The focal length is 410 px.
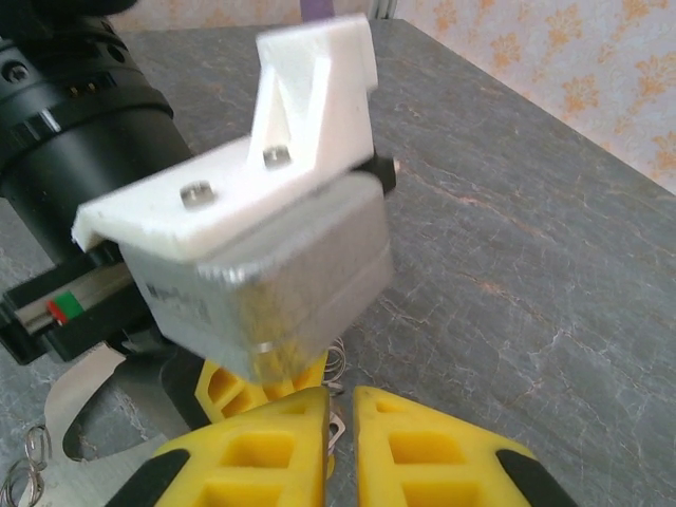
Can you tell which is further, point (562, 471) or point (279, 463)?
point (562, 471)

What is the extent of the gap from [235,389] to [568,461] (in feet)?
0.758

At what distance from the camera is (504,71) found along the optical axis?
65.5 cm

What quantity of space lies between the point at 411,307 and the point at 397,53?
498 mm

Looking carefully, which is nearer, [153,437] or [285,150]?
[285,150]

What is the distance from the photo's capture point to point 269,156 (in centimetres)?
8.3

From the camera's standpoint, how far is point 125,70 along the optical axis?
0.134 meters

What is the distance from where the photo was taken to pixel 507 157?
49.3cm

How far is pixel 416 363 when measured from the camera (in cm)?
28.2

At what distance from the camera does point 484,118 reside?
55.1 cm

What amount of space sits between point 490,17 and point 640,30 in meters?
0.222

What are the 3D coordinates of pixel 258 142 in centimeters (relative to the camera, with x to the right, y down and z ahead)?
(-1.8, -2.3, 8.8)

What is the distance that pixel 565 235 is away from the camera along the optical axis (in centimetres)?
40.9

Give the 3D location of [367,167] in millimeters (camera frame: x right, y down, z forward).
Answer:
(5, -18, 90)

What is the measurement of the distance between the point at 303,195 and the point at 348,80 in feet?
0.090

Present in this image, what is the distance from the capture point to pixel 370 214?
8.0 centimetres

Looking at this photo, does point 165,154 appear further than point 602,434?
No

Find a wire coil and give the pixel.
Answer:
[337,364]
